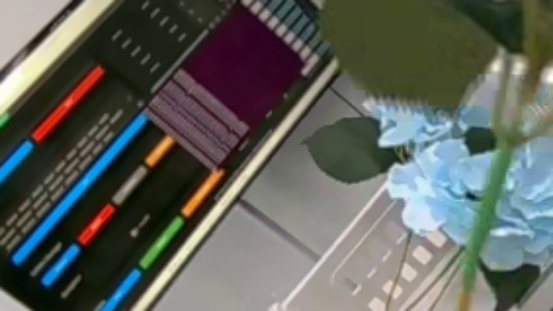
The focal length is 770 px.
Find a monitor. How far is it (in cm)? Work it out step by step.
Position in the image: (126, 122)
Opposite edges: (32, 41), (231, 200)
Size in the image = sqrt((231 - 32)^2 + (200 - 41)^2) = 255 px
True size ≈ 61.8 cm
Distance = focal length * true size / size in the image = 770 * 61.8 / 255 = 186.6 cm
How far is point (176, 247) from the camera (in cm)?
199.5
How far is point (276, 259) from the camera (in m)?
2.506
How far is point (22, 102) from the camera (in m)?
1.837
